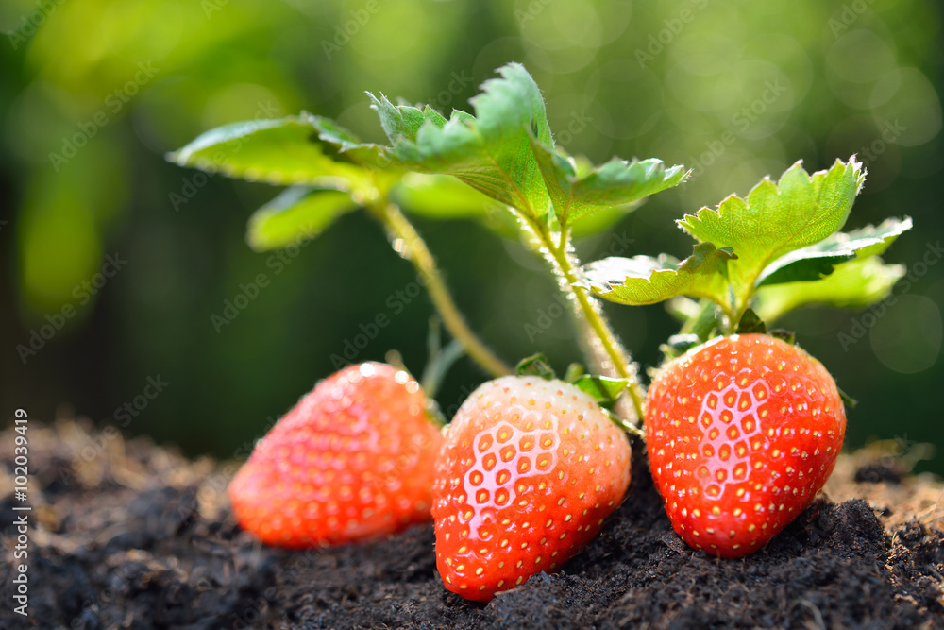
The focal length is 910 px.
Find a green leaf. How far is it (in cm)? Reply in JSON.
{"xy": [269, 153], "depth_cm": 18.3}
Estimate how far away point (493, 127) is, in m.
0.130
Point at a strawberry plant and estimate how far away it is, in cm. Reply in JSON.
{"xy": [562, 432], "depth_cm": 14.8}
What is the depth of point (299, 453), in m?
0.189
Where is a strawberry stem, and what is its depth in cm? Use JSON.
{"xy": [588, 314], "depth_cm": 15.9}
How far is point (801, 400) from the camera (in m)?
0.141
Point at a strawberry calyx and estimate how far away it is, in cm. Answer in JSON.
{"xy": [584, 384], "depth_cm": 15.8}
